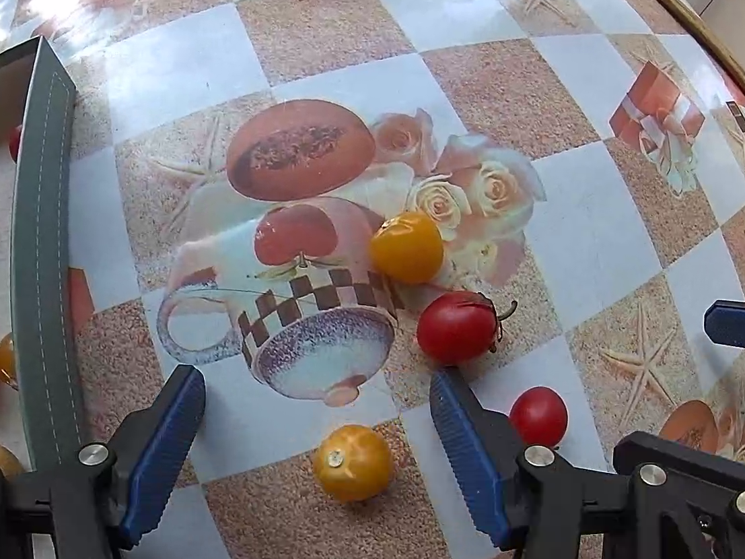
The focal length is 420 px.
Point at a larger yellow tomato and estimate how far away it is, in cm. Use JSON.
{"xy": [406, 247], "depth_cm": 11.7}
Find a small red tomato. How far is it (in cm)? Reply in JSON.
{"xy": [537, 415], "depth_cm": 10.4}
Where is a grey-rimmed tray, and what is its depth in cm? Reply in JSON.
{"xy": [44, 242], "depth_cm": 11.4}
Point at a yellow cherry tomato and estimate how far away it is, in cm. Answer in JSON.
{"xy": [352, 463], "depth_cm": 10.0}
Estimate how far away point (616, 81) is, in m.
0.161
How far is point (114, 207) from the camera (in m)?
0.138
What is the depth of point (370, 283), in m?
0.131
